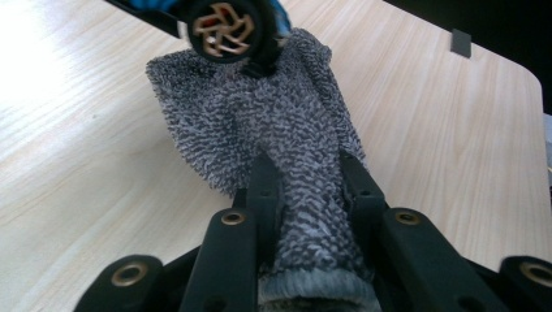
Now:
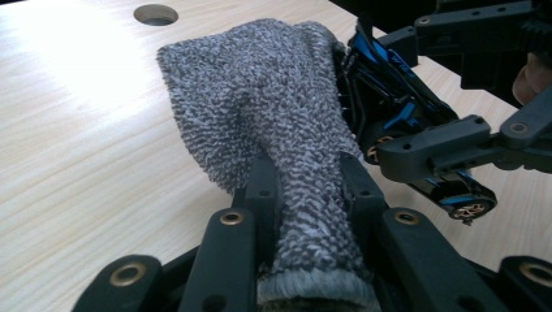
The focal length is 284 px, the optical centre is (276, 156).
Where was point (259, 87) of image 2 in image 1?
moved
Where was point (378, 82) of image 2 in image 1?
moved
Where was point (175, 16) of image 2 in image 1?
out of view
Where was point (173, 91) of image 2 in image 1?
moved
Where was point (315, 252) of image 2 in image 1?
moved
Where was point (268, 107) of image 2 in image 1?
moved
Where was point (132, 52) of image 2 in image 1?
out of view
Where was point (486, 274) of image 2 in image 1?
on the gripper
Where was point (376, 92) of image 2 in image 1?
moved
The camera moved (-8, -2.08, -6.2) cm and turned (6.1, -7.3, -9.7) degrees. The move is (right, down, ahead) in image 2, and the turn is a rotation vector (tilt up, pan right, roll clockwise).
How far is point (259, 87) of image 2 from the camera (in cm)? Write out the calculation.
In image 1: it moved, so can't triangulate
Depth ≈ 10.4 cm
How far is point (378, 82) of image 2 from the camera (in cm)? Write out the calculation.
In image 1: it moved, so can't triangulate
Depth ≈ 13.7 cm
